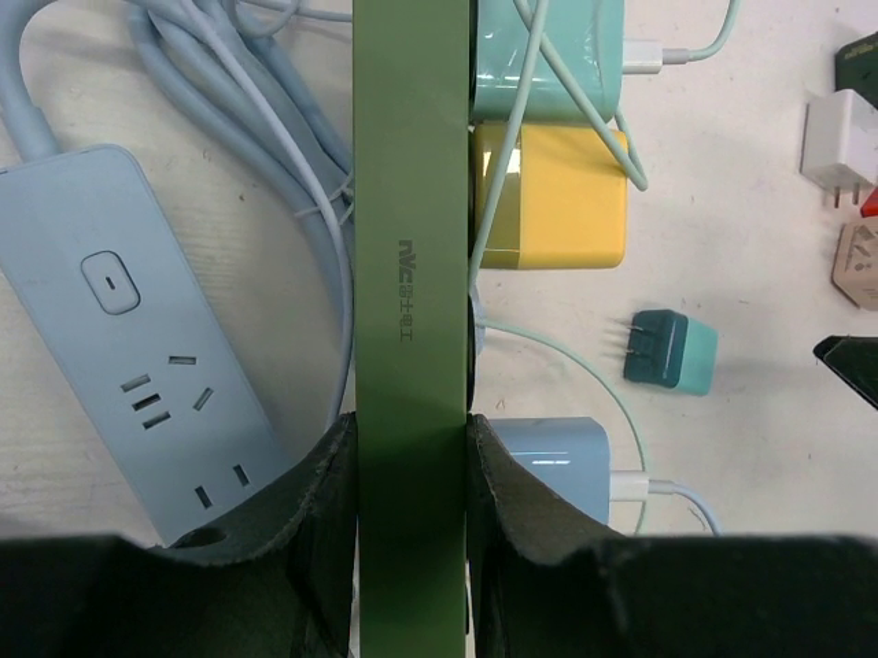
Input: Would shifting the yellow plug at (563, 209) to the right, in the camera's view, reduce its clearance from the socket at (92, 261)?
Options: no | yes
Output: no
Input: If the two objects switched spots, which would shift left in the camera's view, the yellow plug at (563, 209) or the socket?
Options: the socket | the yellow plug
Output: the yellow plug
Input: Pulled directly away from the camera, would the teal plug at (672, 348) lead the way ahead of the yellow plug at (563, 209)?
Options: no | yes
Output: yes
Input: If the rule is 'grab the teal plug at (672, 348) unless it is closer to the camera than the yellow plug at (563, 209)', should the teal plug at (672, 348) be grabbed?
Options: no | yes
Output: yes
